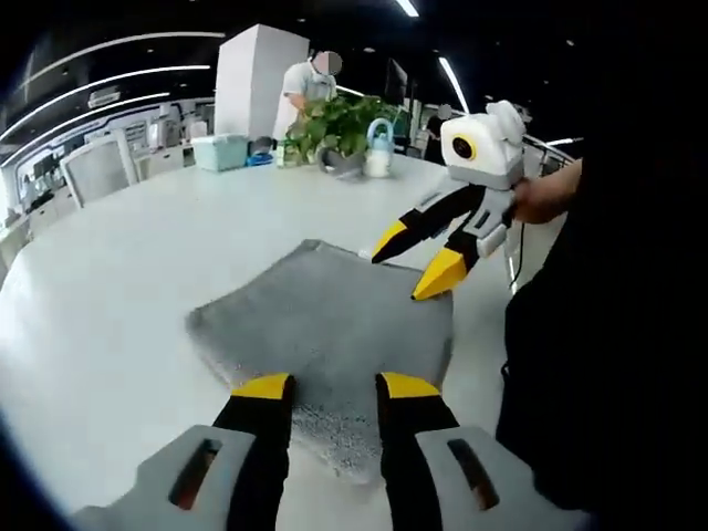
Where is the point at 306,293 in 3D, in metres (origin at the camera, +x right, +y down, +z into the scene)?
(-0.029, 0.019, 0.180)

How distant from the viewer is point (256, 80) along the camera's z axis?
7.333 ft

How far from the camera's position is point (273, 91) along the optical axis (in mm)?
2524

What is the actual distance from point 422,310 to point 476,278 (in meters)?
0.186

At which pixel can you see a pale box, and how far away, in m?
[219, 151], 0.654 m

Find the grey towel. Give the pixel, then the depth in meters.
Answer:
[333,321], 0.156 meters

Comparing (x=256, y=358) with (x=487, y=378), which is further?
(x=487, y=378)

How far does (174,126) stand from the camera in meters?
2.169

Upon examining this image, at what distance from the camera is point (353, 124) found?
25.21 inches

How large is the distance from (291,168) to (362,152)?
0.254 m

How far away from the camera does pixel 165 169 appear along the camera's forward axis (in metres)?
1.764

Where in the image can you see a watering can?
(379, 148)

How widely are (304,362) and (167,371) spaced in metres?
0.122

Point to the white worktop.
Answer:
(133, 277)

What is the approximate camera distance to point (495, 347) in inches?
7.71

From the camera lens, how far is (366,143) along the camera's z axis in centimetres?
65.7

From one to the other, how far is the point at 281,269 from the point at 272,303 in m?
0.048

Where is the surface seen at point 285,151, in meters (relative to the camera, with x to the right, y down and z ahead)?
(-0.202, -0.412, 0.728)

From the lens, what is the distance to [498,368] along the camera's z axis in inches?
6.83

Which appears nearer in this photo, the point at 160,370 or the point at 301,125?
the point at 160,370

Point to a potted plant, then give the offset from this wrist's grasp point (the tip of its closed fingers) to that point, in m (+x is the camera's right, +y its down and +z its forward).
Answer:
(337, 123), offset (-0.017, -0.515, 0.522)

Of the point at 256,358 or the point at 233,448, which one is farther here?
the point at 256,358
